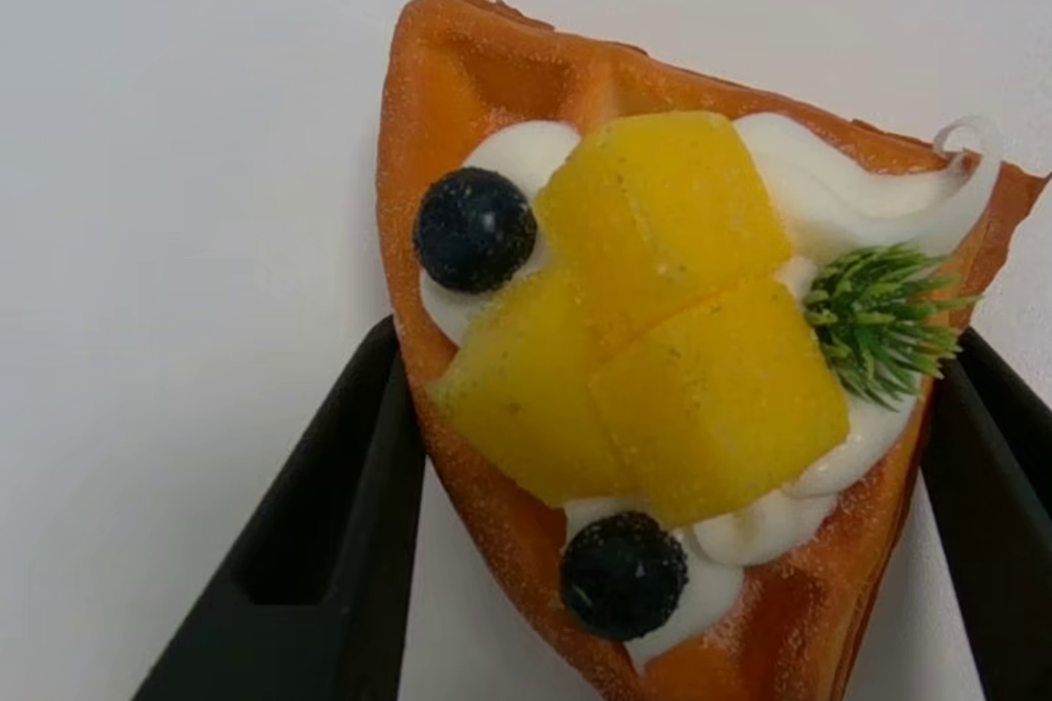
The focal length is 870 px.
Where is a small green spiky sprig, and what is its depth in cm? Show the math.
Location: (872, 309)
Endpoints: (845, 254), (934, 377)
Size in pixels = √((934 − 845)² + (377 − 254)²) = 152 px
Real size ≈ 1.6 cm
Distance = focal length × real size / size in pixels = 870 × 1.6 / 152 = 9.2 cm
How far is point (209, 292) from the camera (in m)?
0.15
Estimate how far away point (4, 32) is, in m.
0.16
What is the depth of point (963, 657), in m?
0.12
